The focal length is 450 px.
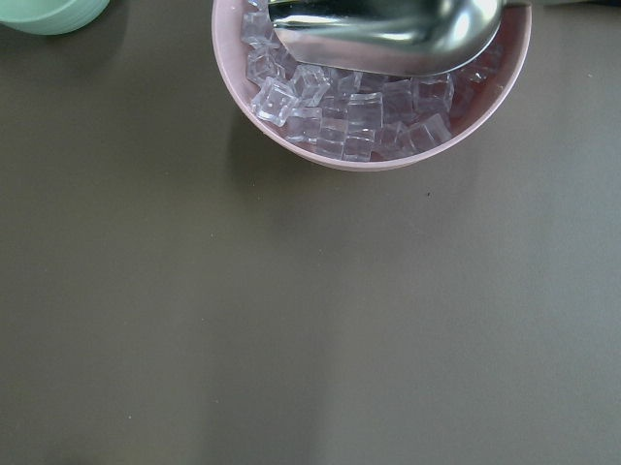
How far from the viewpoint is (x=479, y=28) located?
0.266 meters

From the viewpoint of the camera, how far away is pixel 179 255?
37.0 centimetres

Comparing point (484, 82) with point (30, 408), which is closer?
point (484, 82)

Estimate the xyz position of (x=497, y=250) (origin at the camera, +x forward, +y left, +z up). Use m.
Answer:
(0.349, -0.144, -0.015)

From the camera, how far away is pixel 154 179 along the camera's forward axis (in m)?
0.380

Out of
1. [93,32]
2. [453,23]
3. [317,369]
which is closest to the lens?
[453,23]

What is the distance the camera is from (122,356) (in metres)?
0.363

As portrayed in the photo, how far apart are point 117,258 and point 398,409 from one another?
0.256 meters

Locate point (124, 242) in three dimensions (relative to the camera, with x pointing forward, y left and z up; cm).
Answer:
(37.5, 15.6, -1.0)

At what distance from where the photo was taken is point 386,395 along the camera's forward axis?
0.343 m

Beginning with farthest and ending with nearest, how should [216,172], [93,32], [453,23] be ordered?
1. [93,32]
2. [216,172]
3. [453,23]

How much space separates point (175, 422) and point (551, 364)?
292mm

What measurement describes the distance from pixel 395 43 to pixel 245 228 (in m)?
0.180

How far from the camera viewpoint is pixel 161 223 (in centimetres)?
37.4

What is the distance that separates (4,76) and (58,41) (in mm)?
59

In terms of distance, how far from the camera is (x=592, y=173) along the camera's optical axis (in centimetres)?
35.0

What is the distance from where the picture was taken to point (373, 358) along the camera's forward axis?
1.139 feet

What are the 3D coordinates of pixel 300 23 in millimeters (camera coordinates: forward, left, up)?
(289, 7, 134)

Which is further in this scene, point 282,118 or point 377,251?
point 377,251

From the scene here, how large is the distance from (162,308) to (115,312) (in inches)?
1.55

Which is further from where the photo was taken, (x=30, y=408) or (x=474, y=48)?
(x=30, y=408)

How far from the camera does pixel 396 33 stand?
274 mm

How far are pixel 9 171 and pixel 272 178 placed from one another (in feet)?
0.764
